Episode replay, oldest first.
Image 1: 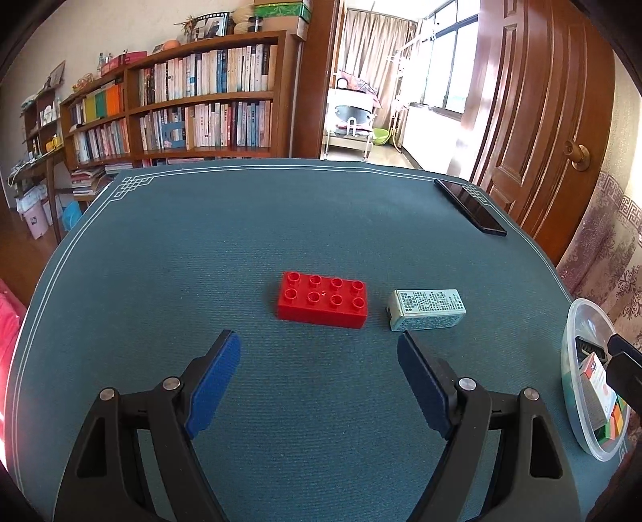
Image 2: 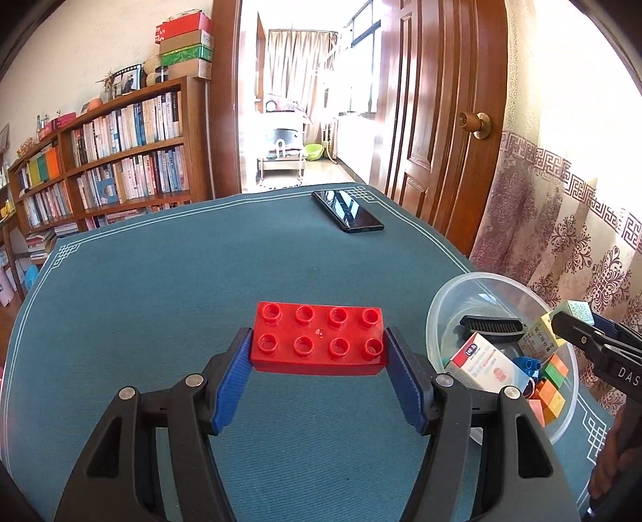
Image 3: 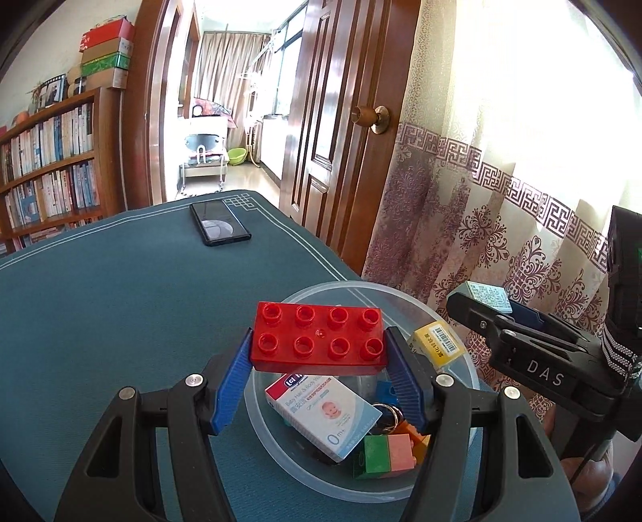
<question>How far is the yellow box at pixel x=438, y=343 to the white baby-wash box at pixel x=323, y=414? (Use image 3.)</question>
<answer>My estimate is 0.123 m.</answer>
